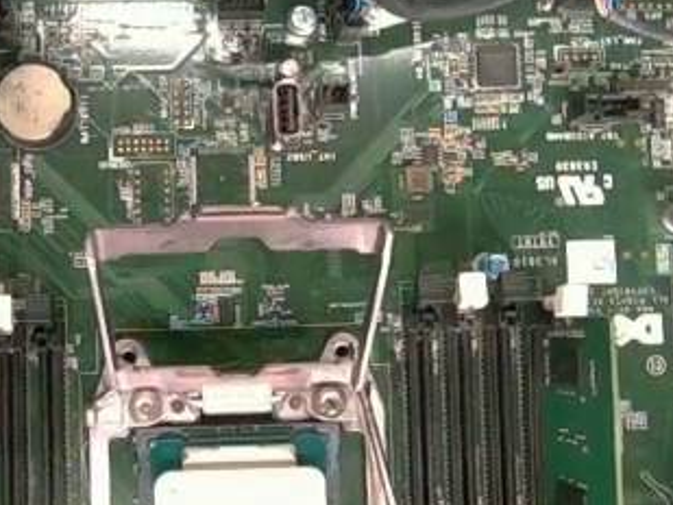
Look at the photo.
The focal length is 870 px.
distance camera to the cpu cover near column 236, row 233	21.8 cm
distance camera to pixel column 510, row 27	24.0 cm
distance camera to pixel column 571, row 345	21.5 cm
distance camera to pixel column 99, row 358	21.6 cm
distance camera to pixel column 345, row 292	22.8 cm
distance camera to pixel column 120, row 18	22.4 cm
